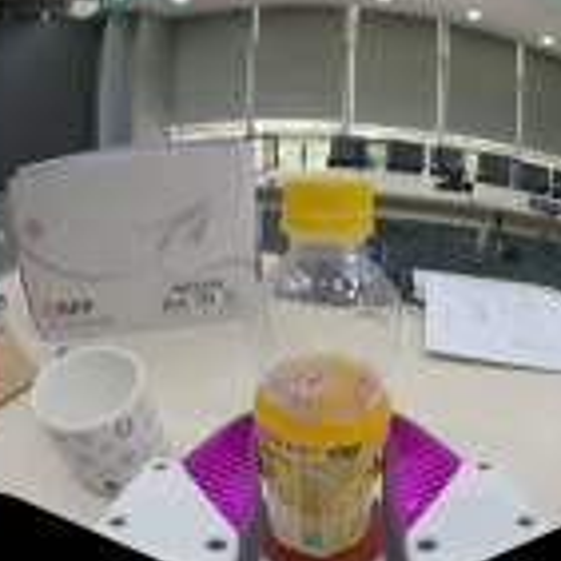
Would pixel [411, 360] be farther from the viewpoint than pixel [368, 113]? No
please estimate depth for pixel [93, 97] 3.42 m
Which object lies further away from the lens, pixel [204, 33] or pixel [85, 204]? Pixel [204, 33]
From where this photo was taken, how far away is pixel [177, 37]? 4.28 m
